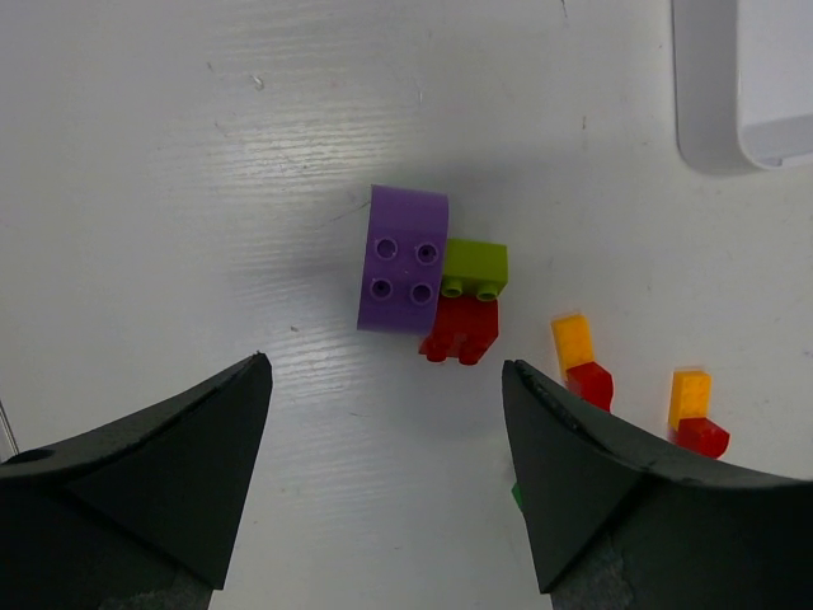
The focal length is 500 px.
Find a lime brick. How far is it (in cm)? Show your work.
Pixel: (474, 267)
Edges: (472, 295), (479, 242)
Apparent size = √((479 − 472)² + (295 − 242)²) = 53 px
Physical size ≈ 2.4 cm
Depth = focal length × physical size / apparent size = 500 × 2.4 / 53 = 22.6 cm
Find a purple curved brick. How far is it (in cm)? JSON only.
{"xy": [404, 261], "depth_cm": 19.7}
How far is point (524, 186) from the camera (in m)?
0.243
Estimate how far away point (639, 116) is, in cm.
23.9
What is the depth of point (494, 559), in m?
0.295
